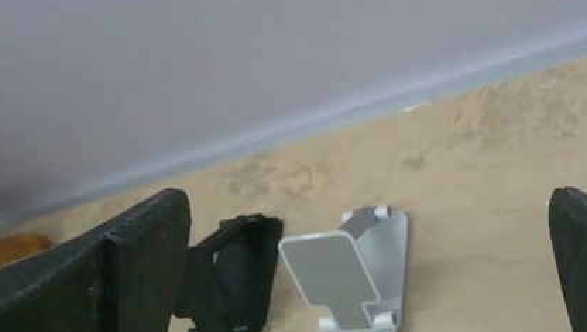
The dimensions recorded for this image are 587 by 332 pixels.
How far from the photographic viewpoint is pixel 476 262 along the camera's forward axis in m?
0.476

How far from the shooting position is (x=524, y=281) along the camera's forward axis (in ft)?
1.459

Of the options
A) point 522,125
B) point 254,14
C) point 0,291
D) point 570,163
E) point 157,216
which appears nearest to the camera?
point 0,291

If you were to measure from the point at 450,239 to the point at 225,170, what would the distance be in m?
0.304

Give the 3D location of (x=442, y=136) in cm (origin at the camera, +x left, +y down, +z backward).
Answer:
(-14.0, -2.8, -56.4)

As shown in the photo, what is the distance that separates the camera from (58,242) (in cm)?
82.0

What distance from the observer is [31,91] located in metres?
0.701

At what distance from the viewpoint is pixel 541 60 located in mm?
552

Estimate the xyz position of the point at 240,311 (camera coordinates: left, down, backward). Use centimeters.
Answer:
(4.4, 12.6, -55.0)

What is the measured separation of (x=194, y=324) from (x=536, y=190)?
341 millimetres

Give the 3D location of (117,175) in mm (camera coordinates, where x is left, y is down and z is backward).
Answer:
(220, 12, -817)

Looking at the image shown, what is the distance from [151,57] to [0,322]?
0.583 m

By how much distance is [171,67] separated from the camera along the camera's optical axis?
650 mm

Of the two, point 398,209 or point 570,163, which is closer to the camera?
point 570,163

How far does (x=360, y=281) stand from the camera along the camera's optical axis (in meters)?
0.458

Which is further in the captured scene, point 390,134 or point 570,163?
point 390,134

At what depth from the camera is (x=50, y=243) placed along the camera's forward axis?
2.700 ft

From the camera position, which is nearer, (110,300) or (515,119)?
(110,300)

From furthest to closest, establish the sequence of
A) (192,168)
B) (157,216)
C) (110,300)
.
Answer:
1. (192,168)
2. (157,216)
3. (110,300)

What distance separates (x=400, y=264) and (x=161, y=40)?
1.044 feet

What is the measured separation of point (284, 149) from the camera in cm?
67.8

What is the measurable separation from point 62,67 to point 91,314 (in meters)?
0.609

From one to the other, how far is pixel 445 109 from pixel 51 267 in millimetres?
518
